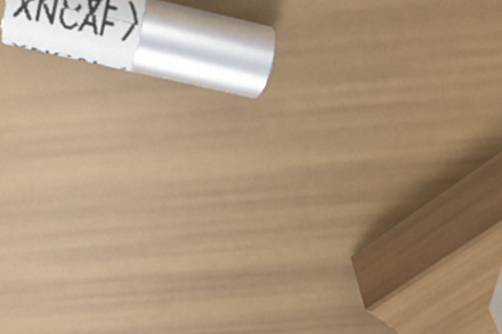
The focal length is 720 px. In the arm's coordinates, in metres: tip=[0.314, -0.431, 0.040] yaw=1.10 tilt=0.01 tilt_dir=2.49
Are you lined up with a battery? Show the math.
Battery: pixel (137, 33)
Spot straight below the gripper: (188, 71)
Offset right in the image ~ -0.009 m
Offset up in the image ~ 0.008 m
Image right, in the arm's axes = (cos(yaw), sin(yaw)) = (cos(1.10), sin(1.10)) = (0.454, 0.891)
Image up, in the arm's axes = (-sin(yaw), cos(yaw)) = (-0.891, 0.454)
Move = offset right * image right + offset up * image up = -0.009 * (0.454, 0.891) + 0.008 * (-0.891, 0.454) = (-0.011, -0.004) m
Target = tip + move = (0.314, -0.431) + (-0.011, -0.004) = (0.303, -0.435) m
Length of the move = sqrt((-0.011)**2 + (-0.004)**2) = 0.012 m
Lined up (within 0.02 m)? 0.012 < 0.02, so yes
